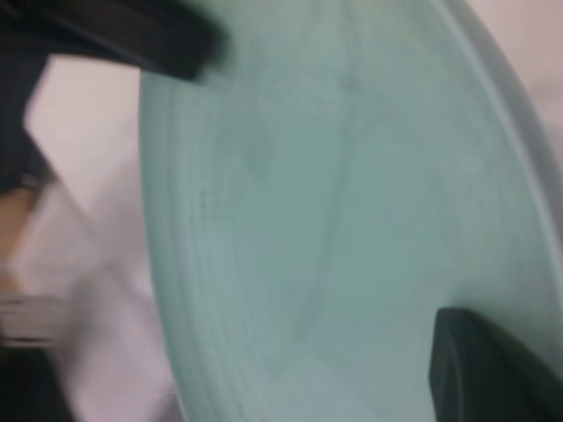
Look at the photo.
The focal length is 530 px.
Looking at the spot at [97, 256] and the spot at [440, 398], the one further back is the spot at [97, 256].
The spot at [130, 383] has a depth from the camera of 20.3 inches.
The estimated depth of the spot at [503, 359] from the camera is 4.0 inches.
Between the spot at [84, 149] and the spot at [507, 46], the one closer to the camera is the spot at [507, 46].
